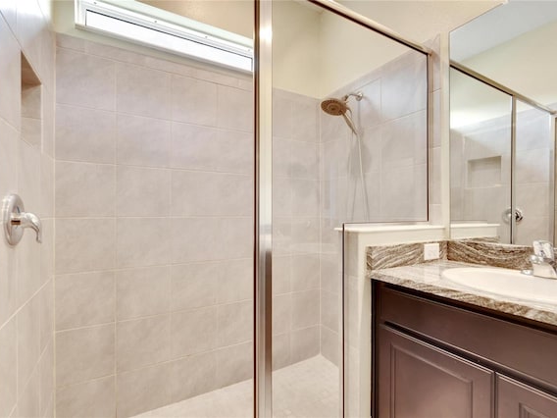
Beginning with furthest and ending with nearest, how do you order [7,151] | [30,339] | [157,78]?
[157,78] > [30,339] > [7,151]

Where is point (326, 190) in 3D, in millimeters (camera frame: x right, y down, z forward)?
(208, -79, 1231)

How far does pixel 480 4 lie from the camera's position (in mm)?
1281

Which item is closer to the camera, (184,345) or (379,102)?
(379,102)

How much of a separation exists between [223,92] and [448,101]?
1.29 meters

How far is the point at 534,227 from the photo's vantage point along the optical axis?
113 centimetres

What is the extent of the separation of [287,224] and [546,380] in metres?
0.86

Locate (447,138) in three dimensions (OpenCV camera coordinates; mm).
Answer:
(855, -354, 1427)

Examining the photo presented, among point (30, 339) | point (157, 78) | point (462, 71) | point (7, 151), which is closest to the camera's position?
point (7, 151)

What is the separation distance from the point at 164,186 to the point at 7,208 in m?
0.84

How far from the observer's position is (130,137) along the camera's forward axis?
1561 mm

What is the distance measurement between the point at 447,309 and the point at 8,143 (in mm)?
1479

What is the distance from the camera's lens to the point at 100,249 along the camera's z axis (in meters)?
1.48

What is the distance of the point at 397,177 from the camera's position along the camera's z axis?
4.56 ft

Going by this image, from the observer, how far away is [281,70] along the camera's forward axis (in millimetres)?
1151

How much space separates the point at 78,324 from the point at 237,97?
62.6 inches

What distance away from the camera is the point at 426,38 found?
149 centimetres

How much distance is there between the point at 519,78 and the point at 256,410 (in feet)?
5.67

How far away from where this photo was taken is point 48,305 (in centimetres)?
132

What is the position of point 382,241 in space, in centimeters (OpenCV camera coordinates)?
(45, 14, 122)

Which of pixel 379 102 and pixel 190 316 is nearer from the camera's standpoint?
pixel 379 102

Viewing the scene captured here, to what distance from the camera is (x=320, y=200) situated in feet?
3.99

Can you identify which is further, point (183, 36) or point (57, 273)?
point (183, 36)
